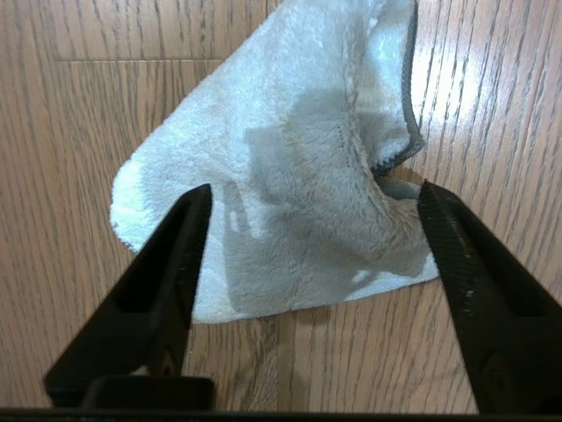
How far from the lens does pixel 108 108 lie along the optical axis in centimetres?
21.9

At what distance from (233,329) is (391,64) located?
0.626 ft

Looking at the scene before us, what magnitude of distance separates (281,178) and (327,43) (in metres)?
0.05

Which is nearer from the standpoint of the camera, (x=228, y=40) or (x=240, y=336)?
(x=228, y=40)

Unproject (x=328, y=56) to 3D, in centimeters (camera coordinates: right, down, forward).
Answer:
(1.7, -5.4, 13.2)

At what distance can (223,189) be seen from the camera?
163 mm

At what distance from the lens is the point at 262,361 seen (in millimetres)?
265

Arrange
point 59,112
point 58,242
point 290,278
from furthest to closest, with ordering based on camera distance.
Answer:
1. point 58,242
2. point 59,112
3. point 290,278

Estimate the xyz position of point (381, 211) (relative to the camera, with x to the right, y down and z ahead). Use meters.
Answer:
(0.035, 0.000, 0.131)

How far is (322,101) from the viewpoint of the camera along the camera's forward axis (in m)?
0.13

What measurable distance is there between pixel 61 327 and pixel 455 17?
32.5 centimetres

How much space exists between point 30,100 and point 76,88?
1.29 inches

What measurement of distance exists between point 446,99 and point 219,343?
21.0 centimetres

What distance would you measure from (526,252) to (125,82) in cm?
24.4

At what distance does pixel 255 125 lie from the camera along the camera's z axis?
141 mm

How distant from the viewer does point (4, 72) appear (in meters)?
0.22

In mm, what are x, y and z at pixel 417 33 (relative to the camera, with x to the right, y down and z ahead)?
(65, -85, 178)

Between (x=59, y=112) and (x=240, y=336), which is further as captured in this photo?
(x=240, y=336)

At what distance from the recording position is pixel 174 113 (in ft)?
0.55

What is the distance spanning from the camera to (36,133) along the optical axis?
0.762 ft

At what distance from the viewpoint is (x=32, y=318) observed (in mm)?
287

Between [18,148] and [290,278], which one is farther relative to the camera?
[18,148]

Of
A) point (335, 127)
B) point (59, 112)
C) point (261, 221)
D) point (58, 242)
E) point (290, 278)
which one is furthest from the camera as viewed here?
point (58, 242)
